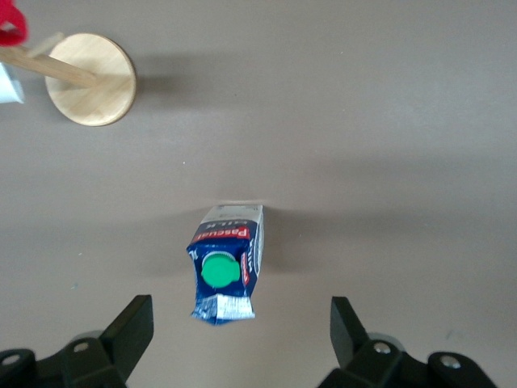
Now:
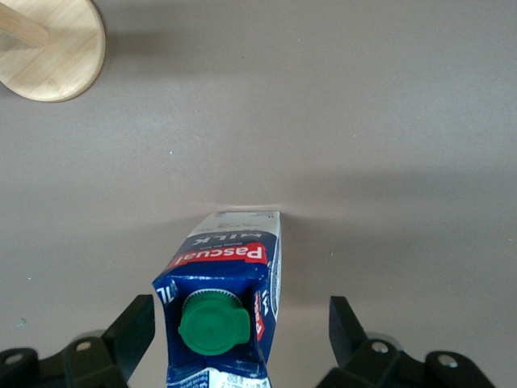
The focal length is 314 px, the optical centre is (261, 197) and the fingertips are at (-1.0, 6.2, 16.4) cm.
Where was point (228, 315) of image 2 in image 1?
[227, 265]
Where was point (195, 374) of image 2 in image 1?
[210, 298]
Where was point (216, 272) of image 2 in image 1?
[221, 243]
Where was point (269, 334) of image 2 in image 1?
[252, 282]
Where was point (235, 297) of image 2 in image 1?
[231, 256]
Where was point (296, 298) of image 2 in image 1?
[275, 267]
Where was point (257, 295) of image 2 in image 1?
[243, 256]
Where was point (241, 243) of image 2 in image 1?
[235, 227]
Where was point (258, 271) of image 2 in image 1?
[244, 242]
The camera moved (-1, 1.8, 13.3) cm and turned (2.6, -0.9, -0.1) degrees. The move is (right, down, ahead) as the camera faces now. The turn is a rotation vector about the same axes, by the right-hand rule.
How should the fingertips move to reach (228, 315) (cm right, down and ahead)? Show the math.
Same point in image 1: (227, 265)
Lens distortion: small
With the camera's turn undone = (227, 265) rotated by (-2.6, 0.9, 0.1) degrees = (232, 280)
Shift in y = 280 - 315 = -35 px
Pixels from centre = 280 - 197 = 83 px
Depth = (focal length × move down - pixels from centre × move ahead) / shift = (314 × 1.8 - 83 × 13.3) / (-35) = (565.2 - 1103.9) / (-35) = -538.7 / (-35) = 15.4 cm
Right of the camera = (x - centre x) × depth / focal length = (228 - 261) × 15.4 / 314 = -1.6 cm
Down from the camera = (y - centre y) × depth / focal length = (315 - 197) × 15.4 / 314 = 5.8 cm
From the fingertips = (right, down, depth) - fingertips = (-1.6, 5.8, 15.4) - (-1.0, 6.2, 16.4) = (-0.6, -0.4, -1.0) cm
Between the fingers? yes
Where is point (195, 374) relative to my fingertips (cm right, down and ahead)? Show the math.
Same point in image 1: (210, 298)
Lens distortion: small
With the camera's turn undone = (210, 298) rotated by (-2.6, 0.9, 0.1) degrees = (214, 314)
Shift in y = 314 - 374 = -60 px
Pixels from centre = 314 - 197 = 117 px
Depth = (focal length × move down - pixels from centre × move ahead) / shift = (314 × 1.8 - 117 × 13.3) / (-60) = (565.2 - 1556.1) / (-60) = -990.9 / (-60) = 16.5 cm
Right of the camera = (x - centre x) × depth / focal length = (195 - 261) × 16.5 / 314 = -3.5 cm
Down from the camera = (y - centre y) × depth / focal length = (374 - 197) × 16.5 / 314 = 9.3 cm
From the fingertips = (right, down, depth) - fingertips = (-3.5, 9.3, 16.5) - (-1.0, 6.2, 16.4) = (-2.5, 3.1, 0.1) cm
Between the fingers? no
